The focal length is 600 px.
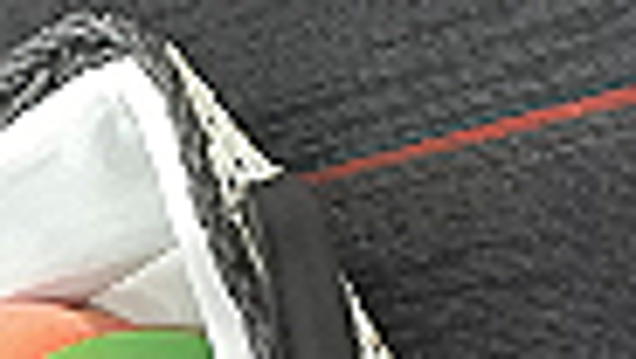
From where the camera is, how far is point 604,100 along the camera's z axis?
313 millimetres

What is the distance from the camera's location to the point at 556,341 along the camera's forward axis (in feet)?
0.95

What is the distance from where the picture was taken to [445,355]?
0.30 meters

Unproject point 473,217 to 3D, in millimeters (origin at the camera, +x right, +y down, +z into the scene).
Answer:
(76, 19, 314)

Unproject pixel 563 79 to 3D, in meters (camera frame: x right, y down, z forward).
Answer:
(0.120, -0.049, 0.321)

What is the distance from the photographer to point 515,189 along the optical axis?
31.2 centimetres

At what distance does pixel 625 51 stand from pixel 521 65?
46mm

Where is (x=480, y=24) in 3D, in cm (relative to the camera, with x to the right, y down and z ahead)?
(8.5, -8.2, 34.1)

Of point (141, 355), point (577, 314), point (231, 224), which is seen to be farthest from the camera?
point (577, 314)

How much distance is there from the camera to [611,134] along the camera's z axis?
308 mm

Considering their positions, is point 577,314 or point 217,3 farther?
point 217,3

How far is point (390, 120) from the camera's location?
338 mm

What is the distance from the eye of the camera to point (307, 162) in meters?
0.34

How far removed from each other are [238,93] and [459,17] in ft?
0.43

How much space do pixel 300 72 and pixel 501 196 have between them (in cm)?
13.2

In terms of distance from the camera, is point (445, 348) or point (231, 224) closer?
point (231, 224)

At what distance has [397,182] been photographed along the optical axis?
0.33 meters

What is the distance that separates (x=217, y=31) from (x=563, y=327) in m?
0.26

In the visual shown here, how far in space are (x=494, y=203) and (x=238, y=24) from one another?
0.622ft

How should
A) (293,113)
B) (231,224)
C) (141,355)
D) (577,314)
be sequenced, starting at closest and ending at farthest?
(231,224) < (141,355) < (577,314) < (293,113)

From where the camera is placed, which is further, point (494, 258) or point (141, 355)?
point (494, 258)

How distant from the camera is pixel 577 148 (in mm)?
310
